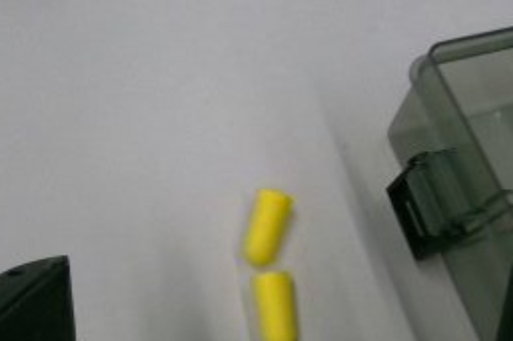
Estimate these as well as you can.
I'd like to know the width of the yellow earplug at [272, 202]. In cm, please. No need to be exact. Answer: For the yellow earplug at [272, 202], the width is 1 centimeter.
